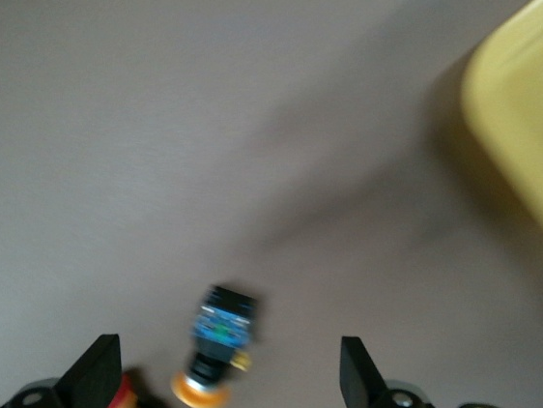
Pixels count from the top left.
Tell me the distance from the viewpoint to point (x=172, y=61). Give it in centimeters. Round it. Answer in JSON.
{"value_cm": 24}
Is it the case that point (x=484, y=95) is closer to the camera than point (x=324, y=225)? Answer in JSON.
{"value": true}
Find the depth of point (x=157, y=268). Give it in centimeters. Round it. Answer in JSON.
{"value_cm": 27}
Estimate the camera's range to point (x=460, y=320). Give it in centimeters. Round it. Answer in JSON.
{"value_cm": 26}
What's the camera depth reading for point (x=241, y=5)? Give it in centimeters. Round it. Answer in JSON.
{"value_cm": 23}
